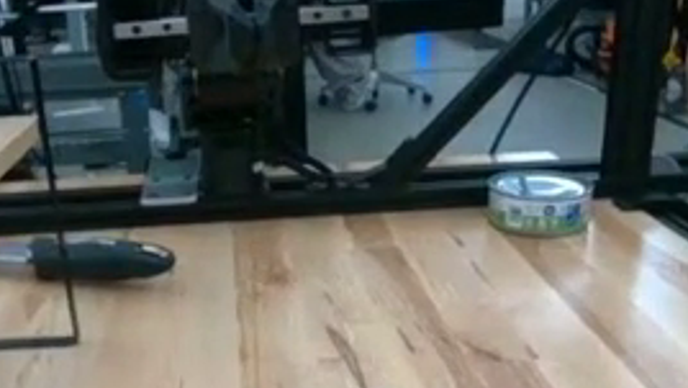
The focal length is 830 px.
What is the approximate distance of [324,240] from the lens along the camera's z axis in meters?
0.690

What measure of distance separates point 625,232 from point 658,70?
0.162m

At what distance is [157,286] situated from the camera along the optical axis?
0.595 meters

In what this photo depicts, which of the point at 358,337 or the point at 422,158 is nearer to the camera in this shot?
the point at 358,337

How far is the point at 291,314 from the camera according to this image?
1.808 ft

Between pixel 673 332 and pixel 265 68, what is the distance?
308 mm

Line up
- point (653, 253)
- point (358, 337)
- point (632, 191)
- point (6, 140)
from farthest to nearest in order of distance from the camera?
1. point (632, 191)
2. point (653, 253)
3. point (358, 337)
4. point (6, 140)

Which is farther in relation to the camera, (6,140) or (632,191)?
(632,191)

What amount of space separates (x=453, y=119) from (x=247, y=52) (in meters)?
0.294

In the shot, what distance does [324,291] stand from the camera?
0.589m

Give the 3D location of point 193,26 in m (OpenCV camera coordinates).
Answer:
(-0.098, -0.107, 0.549)

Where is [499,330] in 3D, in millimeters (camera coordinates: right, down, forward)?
(98, 87, 531)

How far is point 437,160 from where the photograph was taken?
2.819ft

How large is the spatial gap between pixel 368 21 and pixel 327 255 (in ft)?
0.589

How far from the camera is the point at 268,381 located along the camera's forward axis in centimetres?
46.3

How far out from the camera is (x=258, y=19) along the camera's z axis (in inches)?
21.10

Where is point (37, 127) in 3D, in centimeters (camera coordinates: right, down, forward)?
(-17.5, -3.8, 46.9)

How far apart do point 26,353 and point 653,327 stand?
15.48 inches

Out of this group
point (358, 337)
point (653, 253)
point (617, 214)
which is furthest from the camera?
point (617, 214)

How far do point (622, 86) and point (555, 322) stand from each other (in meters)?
0.317

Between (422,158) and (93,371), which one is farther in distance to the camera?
(422,158)

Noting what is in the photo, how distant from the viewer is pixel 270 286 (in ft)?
1.951

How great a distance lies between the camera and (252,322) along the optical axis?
0.538m
